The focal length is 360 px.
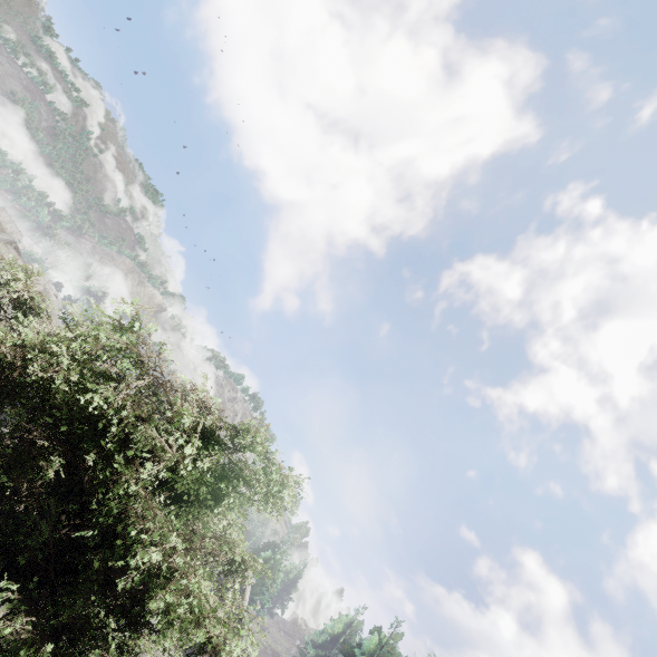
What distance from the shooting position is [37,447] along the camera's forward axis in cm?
559

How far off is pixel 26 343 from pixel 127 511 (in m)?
3.29

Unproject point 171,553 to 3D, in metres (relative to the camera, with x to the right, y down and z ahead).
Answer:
(-2.20, 3.15, 4.87)

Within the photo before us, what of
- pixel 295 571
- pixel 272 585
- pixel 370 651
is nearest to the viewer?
pixel 370 651

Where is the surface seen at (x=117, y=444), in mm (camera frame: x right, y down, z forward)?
(-2857, 1583, 4765)

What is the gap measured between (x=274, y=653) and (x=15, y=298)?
225ft

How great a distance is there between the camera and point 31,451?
17.4 feet

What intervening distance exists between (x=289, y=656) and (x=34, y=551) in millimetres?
77953

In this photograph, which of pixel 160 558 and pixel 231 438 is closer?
pixel 160 558

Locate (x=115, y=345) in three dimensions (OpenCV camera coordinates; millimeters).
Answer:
(-2637, 221, 4385)

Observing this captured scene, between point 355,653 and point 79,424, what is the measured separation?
25.1m

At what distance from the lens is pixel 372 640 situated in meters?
20.4

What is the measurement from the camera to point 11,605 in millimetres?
4302

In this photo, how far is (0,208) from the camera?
220 feet

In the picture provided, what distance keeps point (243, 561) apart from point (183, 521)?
6.49 ft

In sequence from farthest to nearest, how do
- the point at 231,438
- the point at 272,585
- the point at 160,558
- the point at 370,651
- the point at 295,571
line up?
the point at 295,571, the point at 272,585, the point at 370,651, the point at 231,438, the point at 160,558

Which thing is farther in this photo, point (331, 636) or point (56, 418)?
point (331, 636)

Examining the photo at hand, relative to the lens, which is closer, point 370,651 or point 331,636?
point 370,651

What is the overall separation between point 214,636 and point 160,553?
124 centimetres

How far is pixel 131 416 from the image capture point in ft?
15.8

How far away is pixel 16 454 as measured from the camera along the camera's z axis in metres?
5.30

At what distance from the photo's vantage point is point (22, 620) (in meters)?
4.28

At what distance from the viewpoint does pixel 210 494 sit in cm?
620
